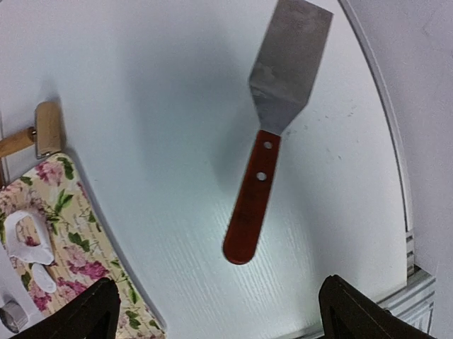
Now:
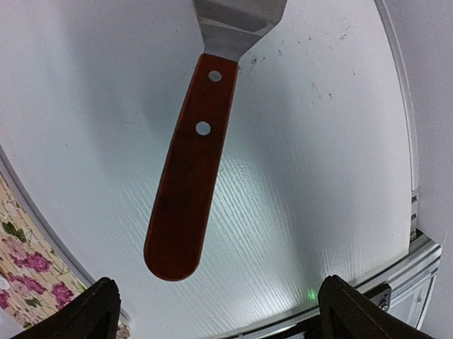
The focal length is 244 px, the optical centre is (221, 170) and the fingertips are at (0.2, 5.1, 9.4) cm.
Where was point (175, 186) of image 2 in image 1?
[246, 208]
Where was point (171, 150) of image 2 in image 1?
[243, 187]
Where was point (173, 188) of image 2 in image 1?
[245, 207]
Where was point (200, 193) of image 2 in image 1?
[259, 213]
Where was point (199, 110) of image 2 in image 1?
[258, 165]
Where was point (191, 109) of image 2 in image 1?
[254, 165]
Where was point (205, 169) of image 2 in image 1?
[262, 199]
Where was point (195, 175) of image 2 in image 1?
[257, 203]
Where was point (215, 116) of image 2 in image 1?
[268, 169]
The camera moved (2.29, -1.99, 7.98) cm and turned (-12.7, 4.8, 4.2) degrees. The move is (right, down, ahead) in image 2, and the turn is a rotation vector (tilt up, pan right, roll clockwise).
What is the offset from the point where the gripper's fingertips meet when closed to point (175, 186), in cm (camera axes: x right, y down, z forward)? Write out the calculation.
Same point in image 1: (246, 208)
Lens distortion: small
Without the rotation = (246, 208) rotated by (12.7, -4.8, -4.2) degrees = (226, 152)
Parallax in x = 226 - 175 = 51 px
Pixels from centre = 226 - 221 = 5 px
Depth = (focal length * move right - pixels from centre * move ahead) / parallax = (244 * 2.29 - 5 * 7.98) / 51 = (558.76 - 39.9) / 51 = 518.86 / 51 = 10.2 cm
Right of the camera = (x - centre x) * depth / focal length = (175 - 221) * 10.2 / 244 = -1.9 cm
Down from the camera = (y - centre y) * depth / focal length = (186 - 170) * 10.2 / 244 = 0.7 cm
Offset = (right, down, depth) - fingertips = (-1.9, 0.7, 10.2) - (0.2, 5.1, 9.4) = (-2.1, -4.4, 0.8) cm
Would closing now pinch that exact spot? no
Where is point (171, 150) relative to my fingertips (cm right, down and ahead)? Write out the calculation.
Same point in image 1: (243, 187)
Lens distortion: small
Without the rotation = (243, 187) rotated by (12.7, -4.8, -4.2) degrees = (222, 132)
Parallax in x = 222 - 171 = 51 px
Pixels from centre = 222 - 221 = 1 px
Depth = (focal length * move right - pixels from centre * move ahead) / parallax = (244 * 2.29 - 1 * 7.98) / 51 = (558.76 - 7.98) / 51 = 550.78 / 51 = 10.8 cm
Right of the camera = (x - centre x) * depth / focal length = (171 - 221) * 10.8 / 244 = -2.2 cm
Down from the camera = (y - centre y) * depth / focal length = (150 - 170) * 10.8 / 244 = -0.9 cm
Offset = (right, down, depth) - fingertips = (-2.2, -0.9, 10.8) - (0.2, 5.1, 9.4) = (-2.4, -6.0, 1.4) cm
Would closing now pinch that exact spot? no
